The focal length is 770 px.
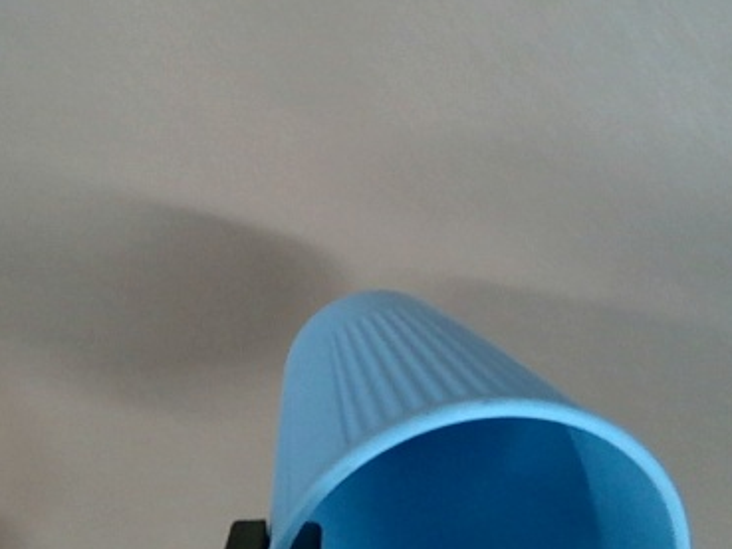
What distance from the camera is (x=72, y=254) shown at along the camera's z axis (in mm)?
278

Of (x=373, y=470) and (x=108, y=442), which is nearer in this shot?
(x=373, y=470)

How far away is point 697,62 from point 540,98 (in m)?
0.056

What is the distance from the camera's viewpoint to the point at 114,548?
317 millimetres

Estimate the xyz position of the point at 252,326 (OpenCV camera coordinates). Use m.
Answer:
(-0.043, 0.020, 0.292)

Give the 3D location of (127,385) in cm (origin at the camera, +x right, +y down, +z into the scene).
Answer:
(-9.4, 4.4, 29.5)

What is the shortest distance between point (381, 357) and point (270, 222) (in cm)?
11.6

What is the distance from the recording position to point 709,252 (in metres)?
0.300

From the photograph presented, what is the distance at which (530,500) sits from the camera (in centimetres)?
19.3

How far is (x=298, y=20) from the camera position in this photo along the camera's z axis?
261 mm

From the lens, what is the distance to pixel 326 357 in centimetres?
20.5

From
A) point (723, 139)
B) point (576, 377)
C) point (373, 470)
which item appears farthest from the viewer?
point (576, 377)

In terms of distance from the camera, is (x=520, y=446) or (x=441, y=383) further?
(x=520, y=446)

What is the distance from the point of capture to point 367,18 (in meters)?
0.263

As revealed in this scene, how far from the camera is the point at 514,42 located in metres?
0.270

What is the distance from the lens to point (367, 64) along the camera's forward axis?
26.8 cm

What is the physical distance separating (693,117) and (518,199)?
68 millimetres

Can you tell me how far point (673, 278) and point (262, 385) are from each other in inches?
6.46

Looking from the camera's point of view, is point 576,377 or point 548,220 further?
point 576,377

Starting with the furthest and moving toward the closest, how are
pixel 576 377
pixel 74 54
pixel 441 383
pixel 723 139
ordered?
pixel 576 377
pixel 723 139
pixel 74 54
pixel 441 383

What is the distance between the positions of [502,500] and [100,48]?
7.61 inches

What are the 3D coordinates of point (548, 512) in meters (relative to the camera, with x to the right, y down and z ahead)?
(0.044, 0.058, 0.186)

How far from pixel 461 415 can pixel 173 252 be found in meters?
0.177
